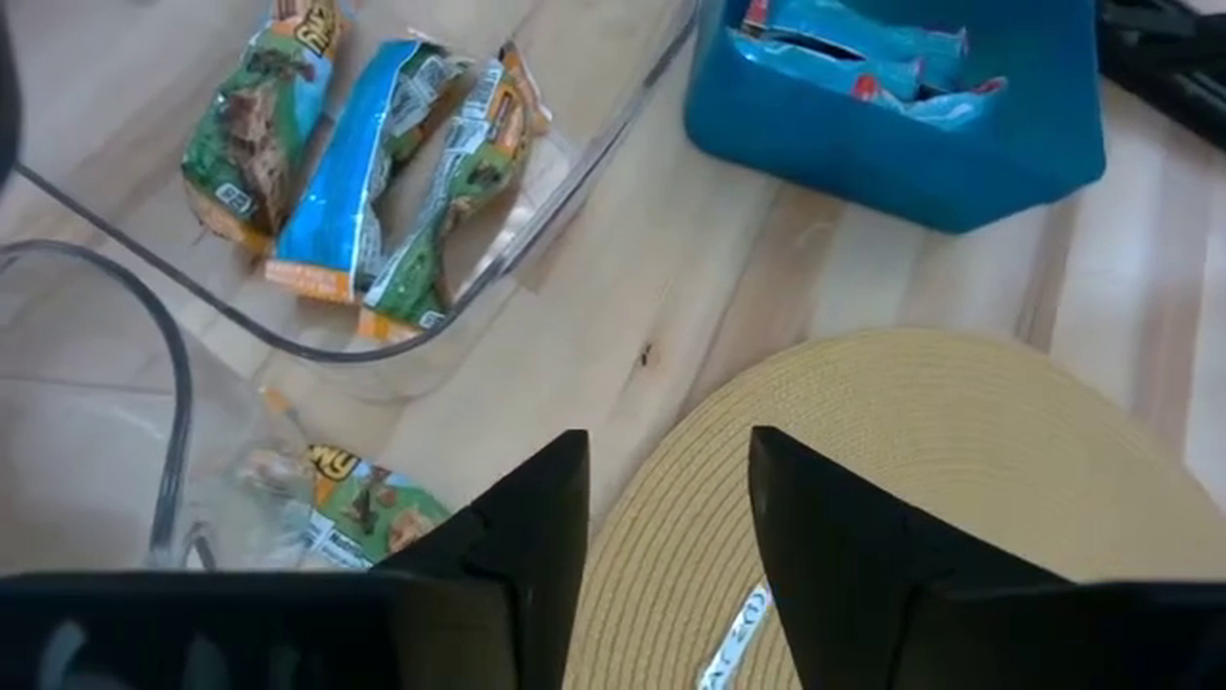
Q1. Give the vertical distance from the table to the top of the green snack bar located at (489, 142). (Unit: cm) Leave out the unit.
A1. 3.8

